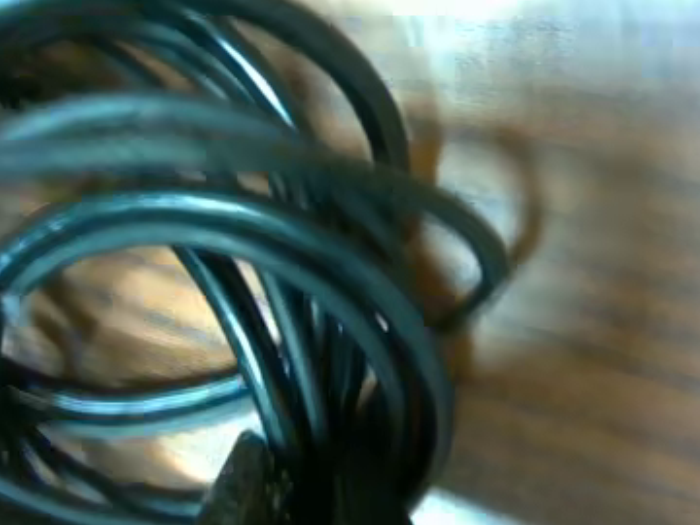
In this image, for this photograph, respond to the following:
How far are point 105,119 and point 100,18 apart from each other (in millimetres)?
26

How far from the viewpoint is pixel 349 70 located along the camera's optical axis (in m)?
0.09

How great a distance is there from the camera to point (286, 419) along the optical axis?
0.09m

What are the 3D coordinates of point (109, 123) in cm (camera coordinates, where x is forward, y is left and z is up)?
(7.5, 2.9, 1.7)

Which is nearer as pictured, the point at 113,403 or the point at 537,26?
the point at 537,26

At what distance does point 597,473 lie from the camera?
0.310 feet

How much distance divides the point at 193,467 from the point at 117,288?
3.5cm

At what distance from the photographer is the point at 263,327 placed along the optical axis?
0.299 feet

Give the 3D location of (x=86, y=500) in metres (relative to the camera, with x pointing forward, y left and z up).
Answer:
(0.110, 0.046, -0.042)

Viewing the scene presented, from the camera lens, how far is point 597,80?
3.35 inches

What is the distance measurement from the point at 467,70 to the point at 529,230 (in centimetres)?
2.4

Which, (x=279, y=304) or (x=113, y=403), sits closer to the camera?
(x=279, y=304)

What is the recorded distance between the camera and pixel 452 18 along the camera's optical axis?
8.9 centimetres

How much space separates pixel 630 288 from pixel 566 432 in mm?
23

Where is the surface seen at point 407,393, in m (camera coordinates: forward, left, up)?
(0.088, -0.008, -0.018)

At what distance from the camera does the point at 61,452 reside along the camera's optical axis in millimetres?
118

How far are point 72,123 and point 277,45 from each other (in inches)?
1.42

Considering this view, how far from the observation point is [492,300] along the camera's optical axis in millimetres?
94

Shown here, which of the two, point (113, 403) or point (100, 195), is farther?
point (113, 403)

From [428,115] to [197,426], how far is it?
65 mm

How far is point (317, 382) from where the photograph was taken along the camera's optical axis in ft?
0.29
